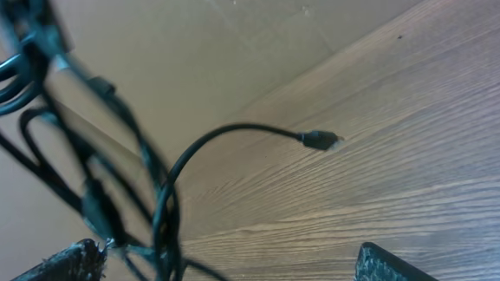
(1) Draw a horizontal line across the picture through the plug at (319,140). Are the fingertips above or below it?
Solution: below
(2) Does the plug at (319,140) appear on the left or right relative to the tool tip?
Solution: right
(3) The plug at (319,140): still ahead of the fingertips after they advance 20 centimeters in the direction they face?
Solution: yes
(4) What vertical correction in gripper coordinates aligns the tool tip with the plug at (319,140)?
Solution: 11.4 centimeters down
